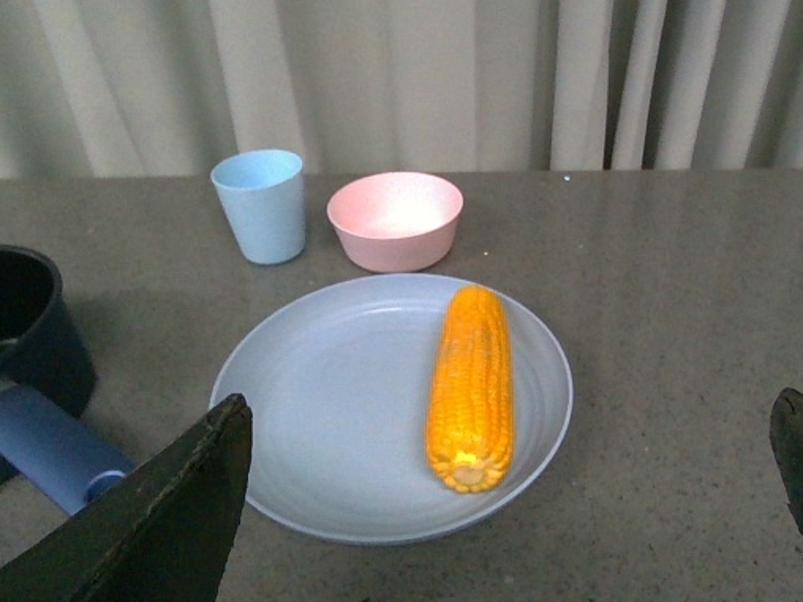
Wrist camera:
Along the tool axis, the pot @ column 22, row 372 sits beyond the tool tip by 8.0 in.
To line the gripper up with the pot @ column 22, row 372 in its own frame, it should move 10.2 in to the left and 6.4 in down.
